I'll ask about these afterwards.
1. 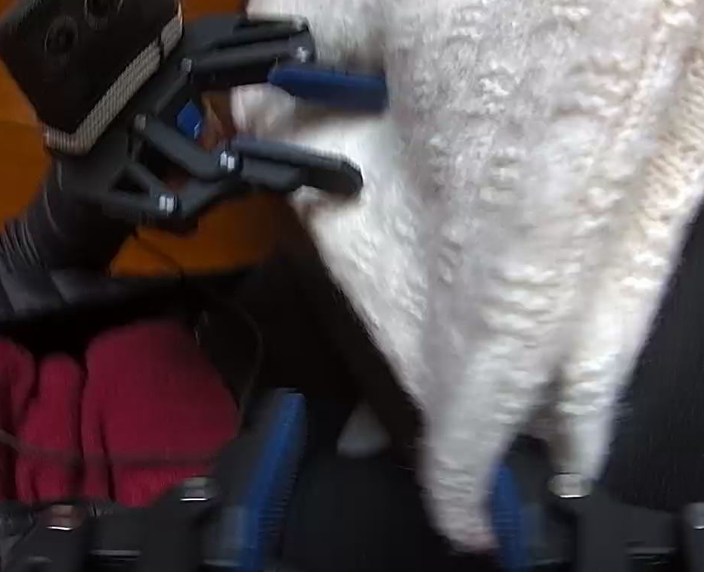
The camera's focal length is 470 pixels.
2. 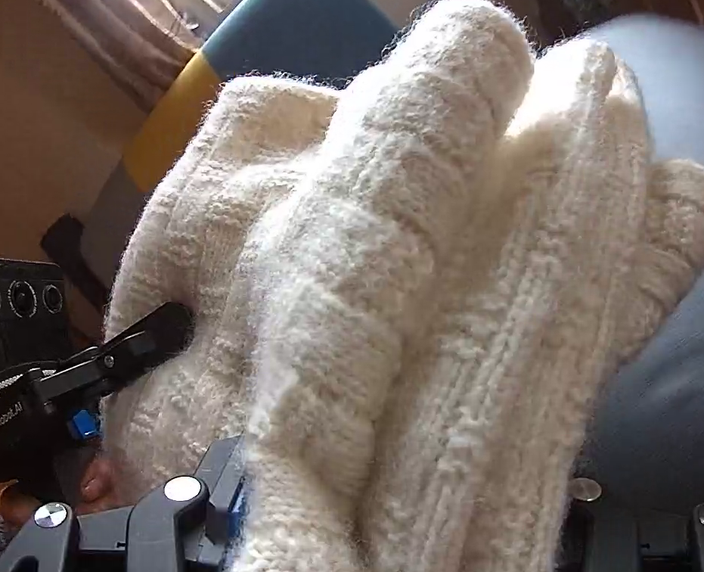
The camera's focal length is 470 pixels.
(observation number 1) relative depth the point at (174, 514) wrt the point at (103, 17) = -7cm
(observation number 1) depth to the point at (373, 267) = 15cm
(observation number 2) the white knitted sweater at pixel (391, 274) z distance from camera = 8cm
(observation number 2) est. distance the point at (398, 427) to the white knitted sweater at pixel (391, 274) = 3cm
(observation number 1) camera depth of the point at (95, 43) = 15cm
